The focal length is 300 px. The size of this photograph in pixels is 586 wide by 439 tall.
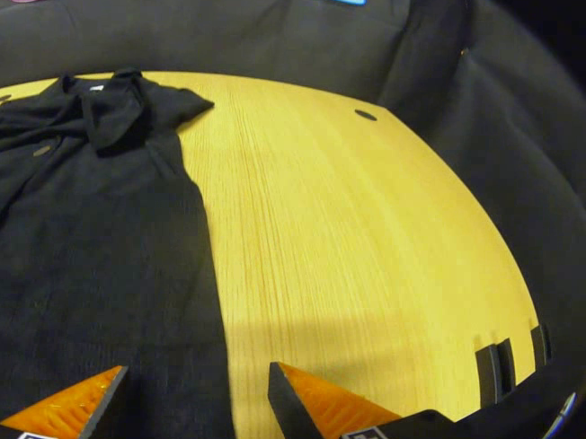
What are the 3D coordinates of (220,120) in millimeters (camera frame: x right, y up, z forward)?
(-92, 165, 402)

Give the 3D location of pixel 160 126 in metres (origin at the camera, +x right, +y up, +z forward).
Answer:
(-0.147, 0.135, 0.319)

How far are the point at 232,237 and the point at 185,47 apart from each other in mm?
695

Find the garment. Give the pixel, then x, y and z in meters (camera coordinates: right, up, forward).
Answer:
(73, 261), at (-0.144, -0.027, 0.155)

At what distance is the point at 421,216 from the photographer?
365 millimetres

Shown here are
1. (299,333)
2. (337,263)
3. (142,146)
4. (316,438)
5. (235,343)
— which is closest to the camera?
(316,438)

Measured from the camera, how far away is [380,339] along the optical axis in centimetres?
19.3

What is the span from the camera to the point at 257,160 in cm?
33.2

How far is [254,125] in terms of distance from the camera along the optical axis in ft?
1.38

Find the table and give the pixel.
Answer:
(368, 261)

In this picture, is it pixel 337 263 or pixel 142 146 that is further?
pixel 142 146

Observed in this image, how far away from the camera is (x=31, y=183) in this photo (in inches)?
7.38

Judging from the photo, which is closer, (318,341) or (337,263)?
(318,341)

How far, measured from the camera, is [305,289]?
0.20 meters

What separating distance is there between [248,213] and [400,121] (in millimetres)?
682

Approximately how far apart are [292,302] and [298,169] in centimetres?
19.6

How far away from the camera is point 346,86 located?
2.615 ft

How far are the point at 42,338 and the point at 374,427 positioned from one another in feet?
0.57

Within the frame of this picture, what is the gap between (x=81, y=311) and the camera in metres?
0.13
